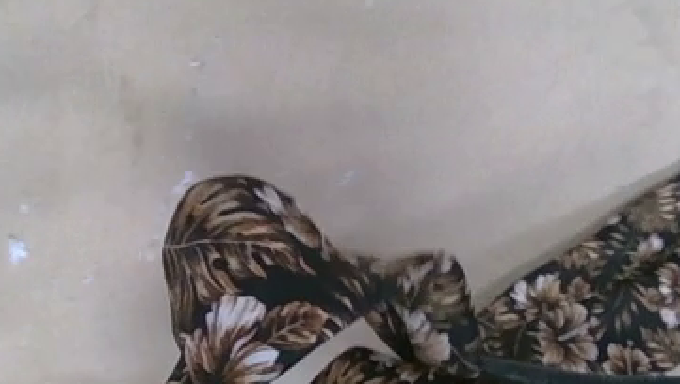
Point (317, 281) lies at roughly 14.9 cm from the camera.
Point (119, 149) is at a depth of 24.1 cm.
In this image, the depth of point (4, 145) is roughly 22.8 cm.
